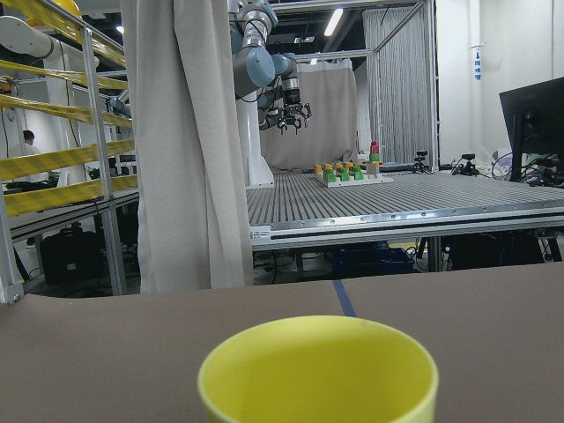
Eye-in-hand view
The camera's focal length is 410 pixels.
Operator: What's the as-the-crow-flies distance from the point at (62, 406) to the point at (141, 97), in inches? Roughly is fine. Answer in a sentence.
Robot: My estimate is 33 in.
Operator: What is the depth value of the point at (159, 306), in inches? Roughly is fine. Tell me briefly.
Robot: Roughly 18 in.
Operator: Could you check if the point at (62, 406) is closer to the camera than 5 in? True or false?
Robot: False
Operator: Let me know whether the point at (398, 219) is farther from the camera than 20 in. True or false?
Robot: True
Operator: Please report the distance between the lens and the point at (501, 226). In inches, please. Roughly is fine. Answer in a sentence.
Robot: The depth is 42 in.
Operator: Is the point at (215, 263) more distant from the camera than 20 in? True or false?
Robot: True
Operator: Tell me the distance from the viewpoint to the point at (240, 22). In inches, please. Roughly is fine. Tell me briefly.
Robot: 63 in, roughly.
